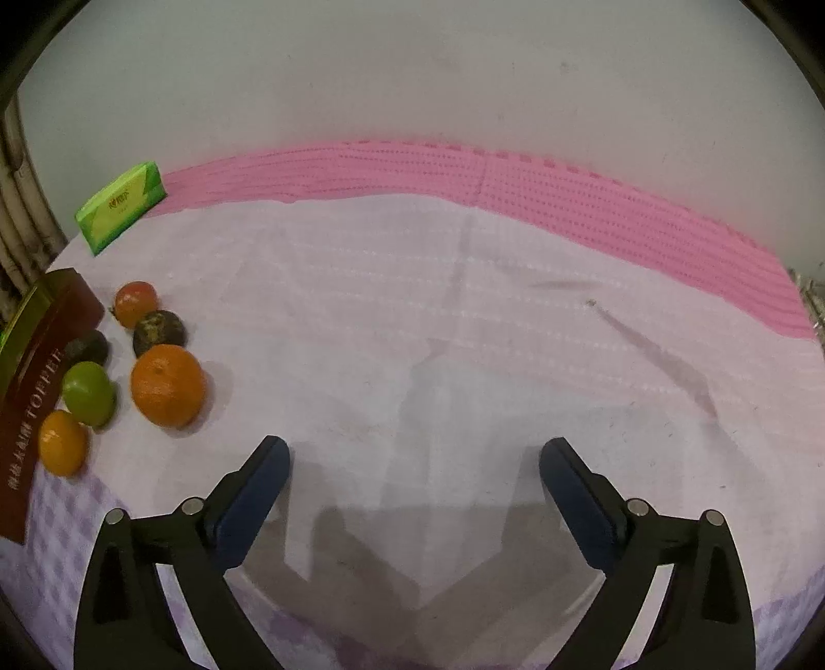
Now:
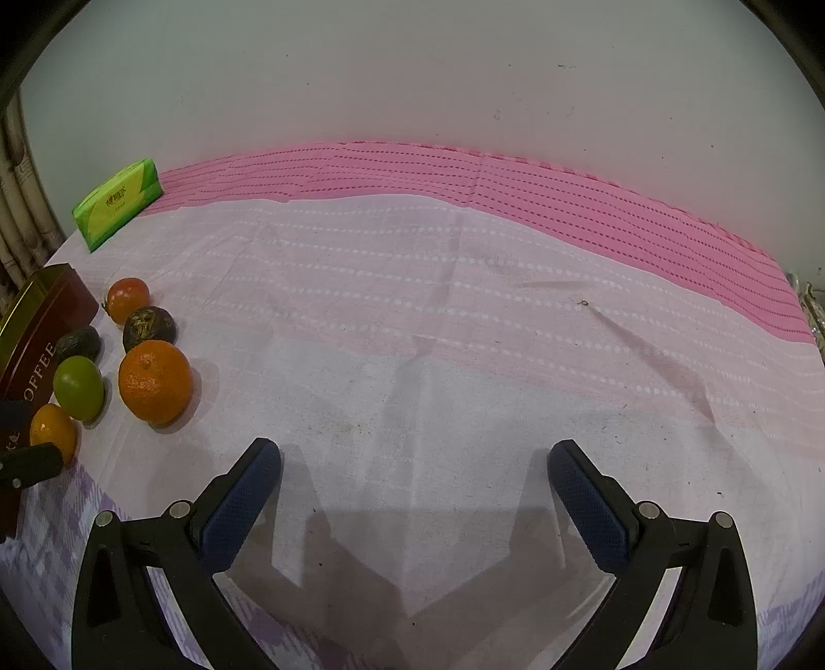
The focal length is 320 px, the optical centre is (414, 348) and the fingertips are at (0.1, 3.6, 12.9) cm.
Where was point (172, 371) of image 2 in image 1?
[185, 375]
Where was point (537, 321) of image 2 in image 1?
[546, 322]
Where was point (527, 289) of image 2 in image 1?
[536, 290]
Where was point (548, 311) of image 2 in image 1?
[557, 312]
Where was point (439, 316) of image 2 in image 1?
[452, 318]
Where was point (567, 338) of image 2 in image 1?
[576, 338]
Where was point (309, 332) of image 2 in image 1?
[324, 335]
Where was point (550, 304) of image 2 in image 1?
[559, 305]
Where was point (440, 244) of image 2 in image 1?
[449, 245]
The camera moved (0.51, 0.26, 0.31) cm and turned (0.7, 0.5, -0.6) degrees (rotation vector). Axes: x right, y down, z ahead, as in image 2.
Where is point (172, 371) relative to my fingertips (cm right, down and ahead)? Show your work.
Same point in image 1: (185, 375)
Lens distortion: too large to triangulate
Depth ≈ 11.0 cm
Right of the camera ≈ -10.6 cm
Down from the camera ≈ 1.0 cm
From the fingertips = (right, down, depth) - fingertips = (-10.6, 1.0, 11.0) - (0.1, 3.6, 12.9) = (-10.7, -2.6, -1.9) cm
Between the fingers? no
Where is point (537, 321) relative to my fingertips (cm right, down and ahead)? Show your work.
Same point in image 1: (546, 322)
Lens distortion: small
Corrected for the turn = (546, 322) rotated by (-0.7, -0.5, 0.6) degrees = (543, 327)
Parallax in x = 543 - 537 = 6 px, too small to triangulate
Depth ≈ 14.9 cm
Right of the camera ≈ 6.0 cm
Down from the camera ≈ -1.3 cm
From the fingertips = (right, down, depth) - fingertips = (6.0, -1.3, 14.9) - (0.1, 3.6, 12.9) = (5.9, -4.9, 2.0) cm
Between the fingers? no
